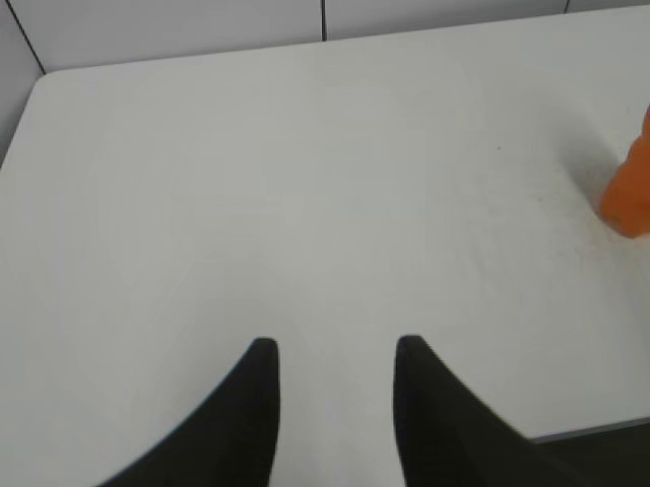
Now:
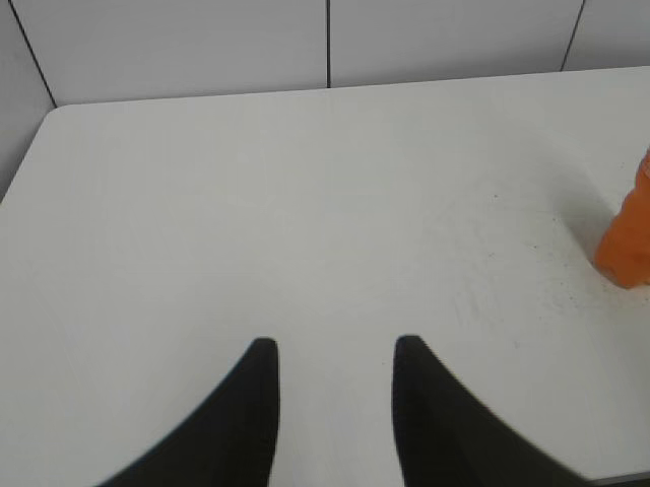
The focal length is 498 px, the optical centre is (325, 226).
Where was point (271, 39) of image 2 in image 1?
out of view
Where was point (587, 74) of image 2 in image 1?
[591, 16]
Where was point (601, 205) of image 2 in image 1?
[606, 153]
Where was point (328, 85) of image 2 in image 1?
[324, 37]
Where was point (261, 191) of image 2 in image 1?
[261, 153]
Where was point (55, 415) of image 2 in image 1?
[72, 384]
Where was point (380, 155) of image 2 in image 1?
[380, 111]
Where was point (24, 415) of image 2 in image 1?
[42, 385]
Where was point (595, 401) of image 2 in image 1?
[600, 349]
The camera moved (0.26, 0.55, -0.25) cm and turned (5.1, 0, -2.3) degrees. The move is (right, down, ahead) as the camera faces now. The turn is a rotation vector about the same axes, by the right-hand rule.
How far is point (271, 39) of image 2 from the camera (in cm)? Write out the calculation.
In image 1: out of view, so can't triangulate
Depth: about 68.2 cm
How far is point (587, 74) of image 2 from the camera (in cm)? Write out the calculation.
In image 1: (591, 16)
Lens distortion: small
With the camera's turn undone = (591, 16) rotated by (-5.1, 0, 2.3) degrees = (590, 77)
Shift in x = 590 - 587 = 3 px, too small to triangulate
Depth: about 75.9 cm
